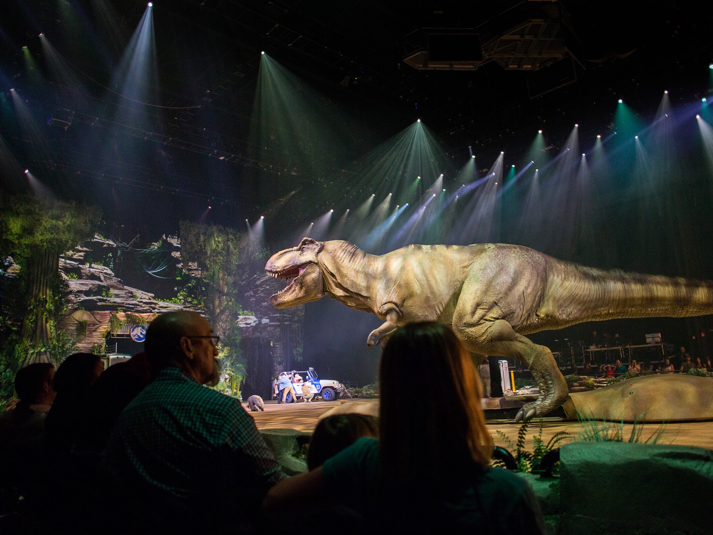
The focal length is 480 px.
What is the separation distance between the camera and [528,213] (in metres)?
14.5

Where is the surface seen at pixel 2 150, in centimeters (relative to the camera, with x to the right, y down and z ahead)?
(-851, -282, 1179)

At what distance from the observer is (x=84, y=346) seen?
517 inches

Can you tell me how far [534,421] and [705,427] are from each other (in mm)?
1279

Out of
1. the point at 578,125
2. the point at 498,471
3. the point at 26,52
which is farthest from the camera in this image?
the point at 578,125

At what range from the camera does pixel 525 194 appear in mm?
14474

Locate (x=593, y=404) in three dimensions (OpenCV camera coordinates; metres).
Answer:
(2.01, 1.16, 4.02)

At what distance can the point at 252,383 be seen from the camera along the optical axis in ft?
53.6

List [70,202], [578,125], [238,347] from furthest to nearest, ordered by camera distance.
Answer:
[238,347], [70,202], [578,125]

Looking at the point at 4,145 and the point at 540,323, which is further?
the point at 4,145

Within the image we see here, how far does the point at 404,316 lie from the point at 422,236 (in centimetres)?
1157

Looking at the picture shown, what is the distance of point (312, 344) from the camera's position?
17.5 m

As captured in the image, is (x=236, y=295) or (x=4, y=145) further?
(x=236, y=295)

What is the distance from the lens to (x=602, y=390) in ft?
13.6

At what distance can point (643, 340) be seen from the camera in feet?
40.5

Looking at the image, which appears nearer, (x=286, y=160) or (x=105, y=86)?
(x=105, y=86)

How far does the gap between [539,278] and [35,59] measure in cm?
1016

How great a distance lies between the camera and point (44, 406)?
2.91m

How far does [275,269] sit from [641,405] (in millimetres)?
3814

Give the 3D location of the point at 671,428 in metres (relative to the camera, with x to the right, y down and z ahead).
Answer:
(2.10, 1.07, 3.15)

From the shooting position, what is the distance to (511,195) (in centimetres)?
1482

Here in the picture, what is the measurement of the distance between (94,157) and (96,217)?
5.91 feet

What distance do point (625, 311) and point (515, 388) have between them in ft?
18.5
